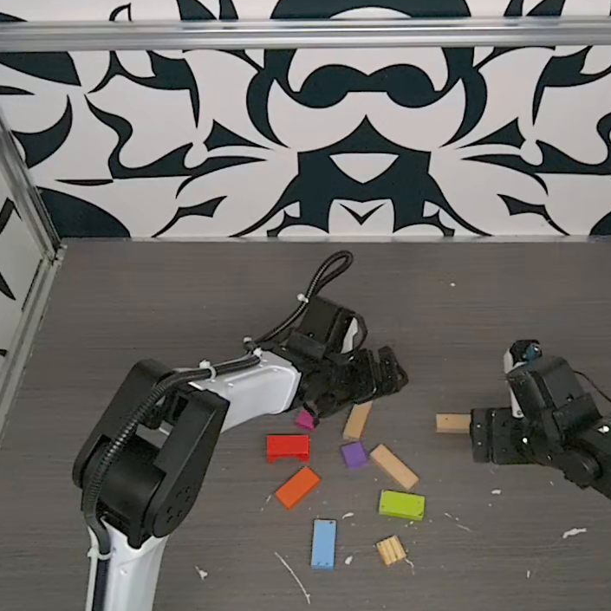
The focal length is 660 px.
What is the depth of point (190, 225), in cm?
126.0
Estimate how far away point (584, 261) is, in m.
1.26
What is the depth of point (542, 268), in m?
1.25
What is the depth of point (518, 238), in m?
1.28
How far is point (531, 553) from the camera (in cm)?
86.4
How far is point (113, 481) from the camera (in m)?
0.53
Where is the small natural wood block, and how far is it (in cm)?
(392, 549), 86.0 cm
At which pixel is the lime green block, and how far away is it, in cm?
(395, 503), 90.0 cm
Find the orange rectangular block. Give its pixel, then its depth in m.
(304, 480), 0.922 m
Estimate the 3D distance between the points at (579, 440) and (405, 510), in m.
0.34
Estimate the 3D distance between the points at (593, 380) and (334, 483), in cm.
38.1
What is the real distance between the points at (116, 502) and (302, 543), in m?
0.38
